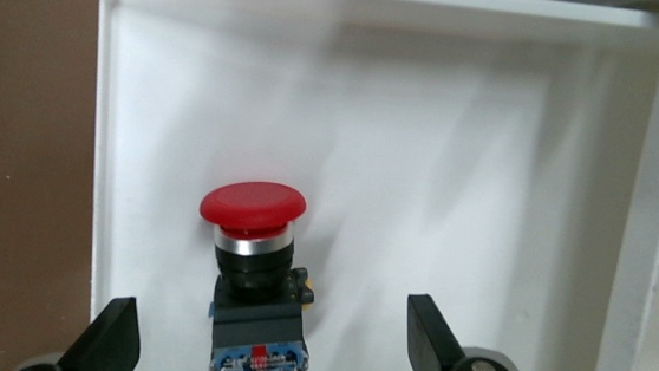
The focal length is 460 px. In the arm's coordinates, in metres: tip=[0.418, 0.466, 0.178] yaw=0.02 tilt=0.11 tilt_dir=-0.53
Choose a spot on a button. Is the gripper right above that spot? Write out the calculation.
Button: at (254, 284)
Spot straight below the gripper: (272, 303)
Offset right in the image ~ -0.006 m
Offset up in the image ~ 0.005 m
Image right, in the arm's axes = (cos(yaw), sin(yaw)) = (cos(0.02), sin(0.02)) = (1.000, 0.020)
Image up, in the arm's axes = (-sin(yaw), cos(yaw)) = (-0.020, 1.000)
Move = offset right * image right + offset up * image up = -0.006 * (1.000, 0.020) + 0.005 * (-0.020, 1.000) = (-0.006, 0.005) m
Target = tip + move = (0.418, 0.466) + (-0.006, 0.005) = (0.412, 0.471) m
Distance to move = sqrt((-0.006)**2 + 0.005**2) = 0.008 m
Lined up (within 0.02 m)? 0.008 < 0.02, so yes
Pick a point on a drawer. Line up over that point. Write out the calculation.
Drawer: at (455, 183)
Spot straight below the gripper: (272, 303)
Offset right in the image ~ 0.082 m
Offset up in the image ~ 0.031 m
Image right, in the arm's axes = (cos(yaw), sin(yaw)) = (cos(0.02), sin(0.02)) = (1.000, 0.020)
Image up, in the arm's axes = (-sin(yaw), cos(yaw)) = (-0.020, 1.000)
Move = offset right * image right + offset up * image up = 0.082 * (1.000, 0.020) + 0.031 * (-0.020, 1.000) = (0.081, 0.033) m
Target = tip + move = (0.418, 0.466) + (0.081, 0.033) = (0.499, 0.499) m
Distance to move = sqrt(0.081**2 + 0.033**2) = 0.087 m
Lined up before moving (within 0.02 m)? 0.087 >= 0.02, so no
